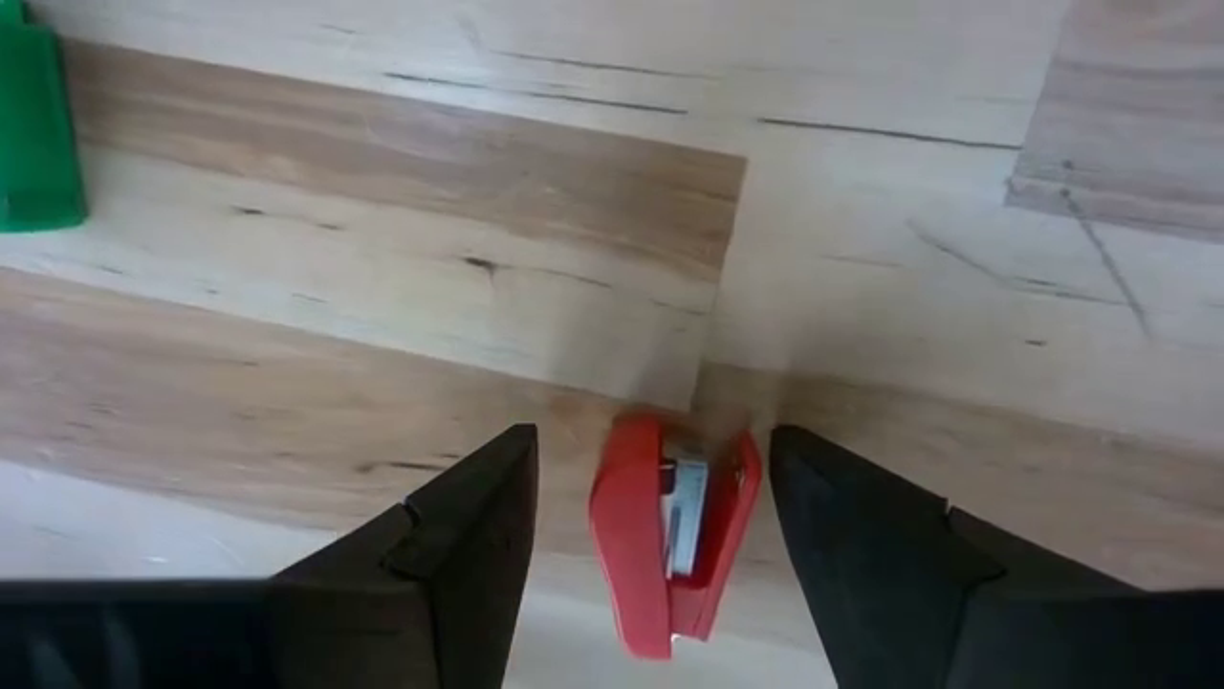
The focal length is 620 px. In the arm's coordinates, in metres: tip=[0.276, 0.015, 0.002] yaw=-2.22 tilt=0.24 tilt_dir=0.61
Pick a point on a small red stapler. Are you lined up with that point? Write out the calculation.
Small red stapler: at (670, 533)
Spot straight below the gripper: (673, 458)
Gap right in the picture ≈ 0.001 m
Gap up in the picture ≈ -0.008 m
Picture right, in the arm's axes = (cos(yaw), sin(yaw)) = (cos(-2.22), sin(-2.22)) = (-0.605, -0.797)
Picture up, in the arm's axes = (-sin(yaw), cos(yaw)) = (0.797, -0.605)
Move = gap right * picture right + gap up * picture up = 0.001 * (-0.605, -0.797) + (-0.008) * (0.797, -0.605) = (-0.007, 0.004) m
Goal = tip + move = (0.276, 0.015) + (-0.007, 0.004) = (0.269, 0.019) m
Distance to move = sqrt((-0.007)^2 + 0.004^2) = 0.008 m
Lined up (within 0.02 m)? 0.008 < 0.02, so yes
